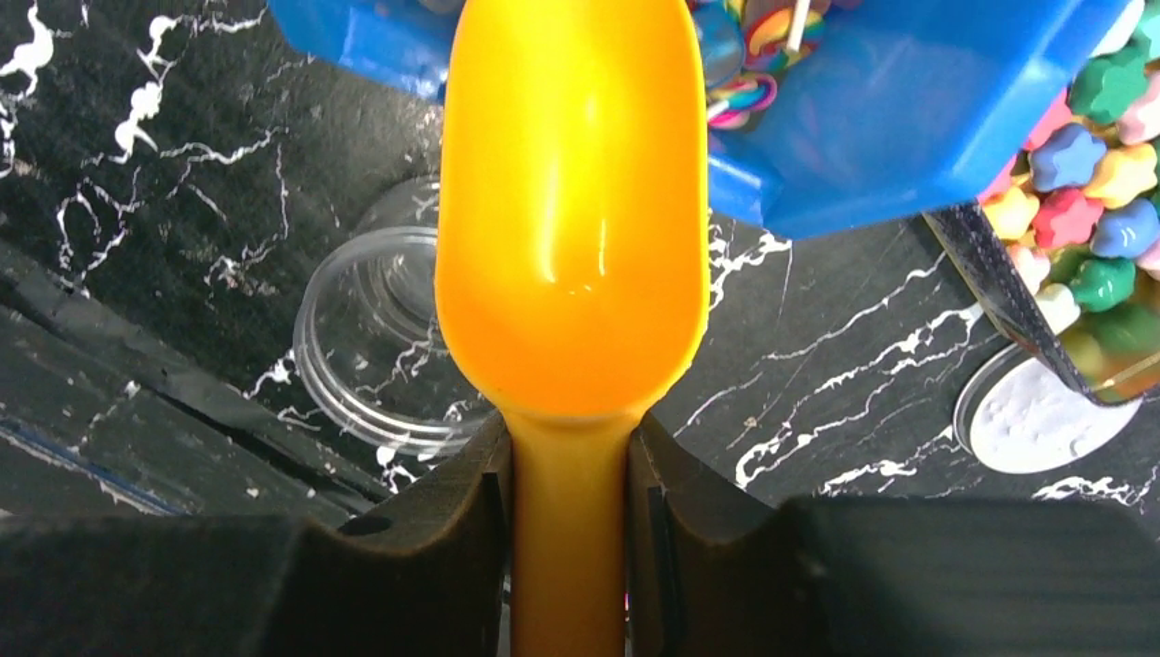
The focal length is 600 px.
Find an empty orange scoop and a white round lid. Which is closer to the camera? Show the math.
Empty orange scoop: pixel (568, 205), depth ≈ 13.8 cm
White round lid: pixel (1026, 418), depth ≈ 28.8 cm
Depths: 13.8 < 28.8
Closer to the camera: empty orange scoop
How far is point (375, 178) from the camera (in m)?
0.224
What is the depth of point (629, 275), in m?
0.134
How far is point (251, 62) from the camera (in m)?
0.201
